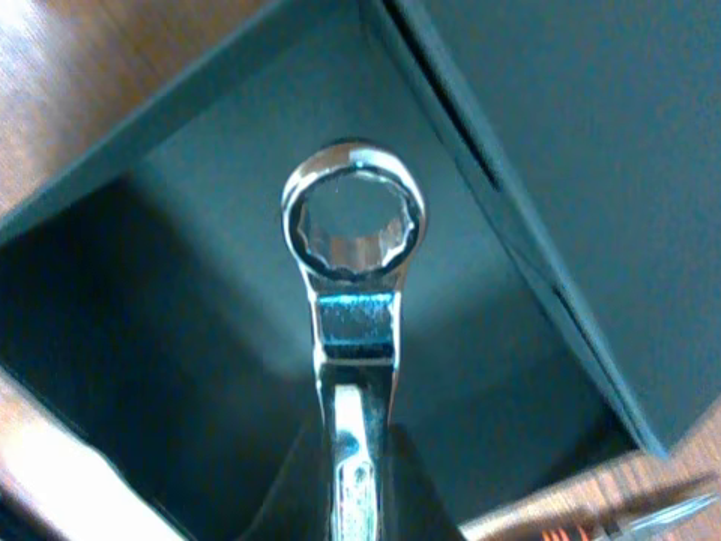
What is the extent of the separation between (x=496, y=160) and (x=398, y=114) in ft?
0.27

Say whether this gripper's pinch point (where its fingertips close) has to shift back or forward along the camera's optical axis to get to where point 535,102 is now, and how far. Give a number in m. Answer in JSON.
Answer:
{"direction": "forward", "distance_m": 0.047}

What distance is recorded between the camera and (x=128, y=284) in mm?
245

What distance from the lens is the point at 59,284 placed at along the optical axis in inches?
8.46

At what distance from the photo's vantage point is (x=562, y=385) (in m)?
0.24

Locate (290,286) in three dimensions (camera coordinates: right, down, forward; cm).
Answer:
(-3.5, 0.8, 24.4)

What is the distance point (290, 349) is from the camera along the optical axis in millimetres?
257

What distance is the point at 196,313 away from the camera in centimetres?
25.0

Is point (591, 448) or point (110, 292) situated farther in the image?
point (110, 292)

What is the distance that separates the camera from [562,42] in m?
0.14

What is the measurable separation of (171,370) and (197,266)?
0.194ft

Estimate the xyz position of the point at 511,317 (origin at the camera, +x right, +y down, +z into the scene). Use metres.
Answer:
(0.076, 0.024, 0.247)

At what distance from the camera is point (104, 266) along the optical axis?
0.24 meters

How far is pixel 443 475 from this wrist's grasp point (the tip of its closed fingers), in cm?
15.8

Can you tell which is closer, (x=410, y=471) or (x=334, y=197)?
(x=410, y=471)

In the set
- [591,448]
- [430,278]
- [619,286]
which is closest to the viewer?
[619,286]

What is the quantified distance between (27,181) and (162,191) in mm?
67

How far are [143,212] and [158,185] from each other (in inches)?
0.63

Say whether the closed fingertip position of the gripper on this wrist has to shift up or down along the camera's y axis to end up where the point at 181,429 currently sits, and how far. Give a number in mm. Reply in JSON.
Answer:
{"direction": "down", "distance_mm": 44}

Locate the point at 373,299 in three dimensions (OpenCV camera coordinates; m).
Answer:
(0.002, 0.005, 0.081)

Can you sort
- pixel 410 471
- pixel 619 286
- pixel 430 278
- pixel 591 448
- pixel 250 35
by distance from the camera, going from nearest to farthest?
1. pixel 410 471
2. pixel 250 35
3. pixel 619 286
4. pixel 591 448
5. pixel 430 278

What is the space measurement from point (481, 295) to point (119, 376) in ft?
0.57

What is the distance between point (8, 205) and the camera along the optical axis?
234 mm

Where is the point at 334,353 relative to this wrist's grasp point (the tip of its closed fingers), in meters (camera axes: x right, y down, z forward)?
(-0.003, -0.020, -0.012)

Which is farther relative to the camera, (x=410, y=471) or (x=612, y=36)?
(x=612, y=36)

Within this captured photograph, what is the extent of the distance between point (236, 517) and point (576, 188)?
211mm

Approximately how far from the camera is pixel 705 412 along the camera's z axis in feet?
0.60
